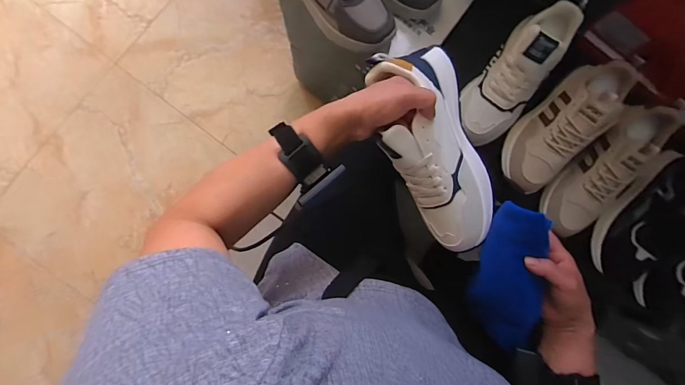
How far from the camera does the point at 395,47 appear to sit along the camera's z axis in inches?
25.78

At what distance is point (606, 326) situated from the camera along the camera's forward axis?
2.883 feet

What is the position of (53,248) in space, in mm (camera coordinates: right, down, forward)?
(-849, 167, 1052)

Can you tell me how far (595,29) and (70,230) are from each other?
54.97 inches

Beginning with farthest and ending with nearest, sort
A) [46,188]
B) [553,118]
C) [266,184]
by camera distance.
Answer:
[46,188]
[553,118]
[266,184]

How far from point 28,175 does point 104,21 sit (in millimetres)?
511

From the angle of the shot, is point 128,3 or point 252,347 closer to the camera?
point 252,347

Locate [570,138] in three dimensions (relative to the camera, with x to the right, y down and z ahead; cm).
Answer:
(36.4, -8.6, 53.1)

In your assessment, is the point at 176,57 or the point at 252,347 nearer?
the point at 252,347

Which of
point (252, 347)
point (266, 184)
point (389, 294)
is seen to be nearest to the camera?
point (252, 347)

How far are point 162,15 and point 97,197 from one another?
1.947 feet

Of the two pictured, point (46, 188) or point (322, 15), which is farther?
point (46, 188)

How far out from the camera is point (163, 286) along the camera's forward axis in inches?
8.84

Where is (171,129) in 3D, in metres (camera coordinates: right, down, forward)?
(-0.518, -0.191, 1.075)

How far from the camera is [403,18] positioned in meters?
0.64

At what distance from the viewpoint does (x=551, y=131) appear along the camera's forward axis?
21.54 inches

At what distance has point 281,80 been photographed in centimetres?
110.5

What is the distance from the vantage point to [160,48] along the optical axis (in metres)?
1.10

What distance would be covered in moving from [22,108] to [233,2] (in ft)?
2.27

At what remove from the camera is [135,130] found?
1071 millimetres

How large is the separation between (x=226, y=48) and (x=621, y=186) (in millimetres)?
1092

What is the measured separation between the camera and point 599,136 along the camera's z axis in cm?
54.4

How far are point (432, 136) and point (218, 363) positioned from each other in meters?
0.32
